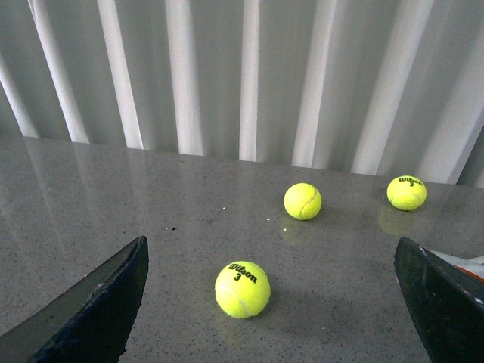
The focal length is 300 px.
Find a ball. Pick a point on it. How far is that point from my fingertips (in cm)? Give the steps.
Where the fingertips would meet: at (268, 249), depth: about 10.2 cm
Ball: at (243, 287), depth: about 35.1 cm
Forward = object depth - fingertip depth = 35.1 - 10.2 = 24.9 cm
Right of the fingertips: about -0.7 cm
Down from the fingertips: about 9.7 cm
Total distance = sqrt(forward^2 + right^2 + down^2) = sqrt(24.9^2 + (-0.7)^2 + 9.7^2) = 26.7 cm
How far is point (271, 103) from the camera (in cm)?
67.1
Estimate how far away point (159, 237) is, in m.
0.499
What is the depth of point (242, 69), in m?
0.641
